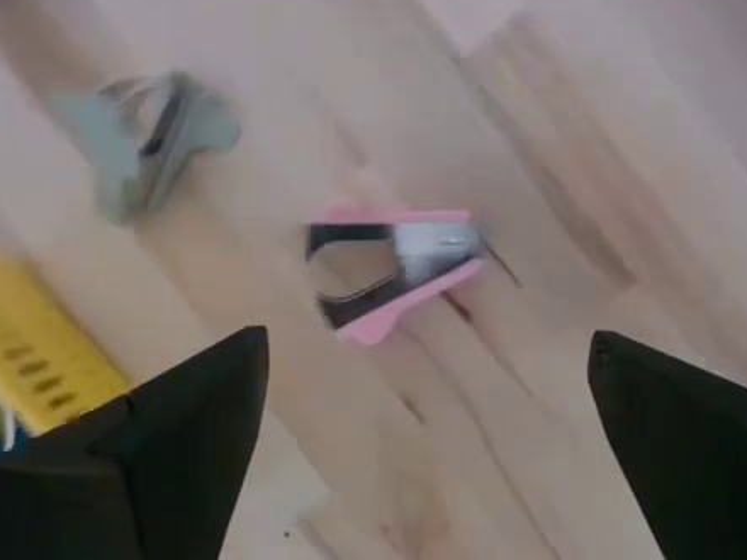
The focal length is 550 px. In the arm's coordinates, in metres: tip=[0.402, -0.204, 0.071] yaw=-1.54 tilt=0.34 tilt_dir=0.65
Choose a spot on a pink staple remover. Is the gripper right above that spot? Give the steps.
Pink staple remover: pixel (437, 240)
Going straight down, the gripper lands at: (456, 295)
Error right in the image ≈ -0.005 m
Error up in the image ≈ 0.018 m
Image right, in the arm's axes = (cos(yaw), sin(yaw)) = (cos(-1.54), sin(-1.54)) = (0.031, -1.000)
Image up, in the arm's axes = (-sin(yaw), cos(yaw)) = (1.000, 0.031)
Move = error right × image right + error up × image up = -0.005 × (0.031, -1.000) + 0.018 × (1.000, 0.031) = (0.018, 0.006) m
Target = tip + move = (0.402, -0.204) + (0.018, 0.006) = (0.420, -0.198) m
Length of the move = √(0.018² + 0.006²) = 0.019 m
Lined up (within 0.02 m)? 0.019 < 0.02, so yes
